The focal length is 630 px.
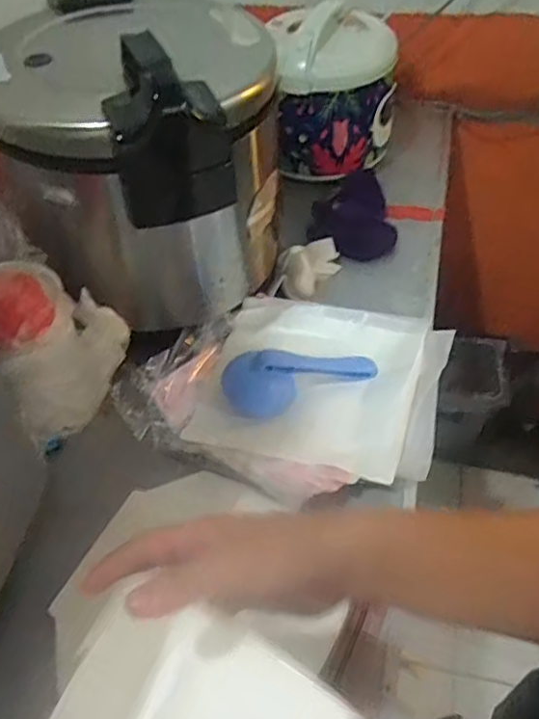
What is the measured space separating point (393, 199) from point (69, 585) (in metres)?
0.897

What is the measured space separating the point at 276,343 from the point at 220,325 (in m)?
0.090

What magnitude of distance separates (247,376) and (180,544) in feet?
1.451

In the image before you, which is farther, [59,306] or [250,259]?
[250,259]

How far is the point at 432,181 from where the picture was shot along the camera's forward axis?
1.190 m

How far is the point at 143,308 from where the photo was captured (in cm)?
91.1

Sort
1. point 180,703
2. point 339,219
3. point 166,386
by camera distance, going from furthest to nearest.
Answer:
point 339,219
point 166,386
point 180,703

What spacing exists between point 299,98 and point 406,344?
0.461 meters

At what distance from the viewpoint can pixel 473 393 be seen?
1.531m

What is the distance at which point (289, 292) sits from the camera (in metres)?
0.968

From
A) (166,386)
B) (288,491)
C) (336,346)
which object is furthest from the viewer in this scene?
(336,346)

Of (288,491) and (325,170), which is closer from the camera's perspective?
(288,491)

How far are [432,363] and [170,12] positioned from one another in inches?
22.70

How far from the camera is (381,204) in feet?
3.454

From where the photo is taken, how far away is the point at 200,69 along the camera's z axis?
79.3cm

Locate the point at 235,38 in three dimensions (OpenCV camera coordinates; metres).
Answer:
(-0.041, -0.385, 0.760)

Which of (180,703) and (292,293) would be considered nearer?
(180,703)

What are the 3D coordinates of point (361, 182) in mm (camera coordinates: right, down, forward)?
(164, -317, 1138)

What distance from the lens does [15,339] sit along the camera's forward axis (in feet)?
2.117

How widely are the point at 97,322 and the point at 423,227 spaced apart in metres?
0.582

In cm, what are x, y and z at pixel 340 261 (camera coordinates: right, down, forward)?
(11.5, -15.7, 101.8)

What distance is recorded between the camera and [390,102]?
3.728ft

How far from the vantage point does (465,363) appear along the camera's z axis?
154.4 cm
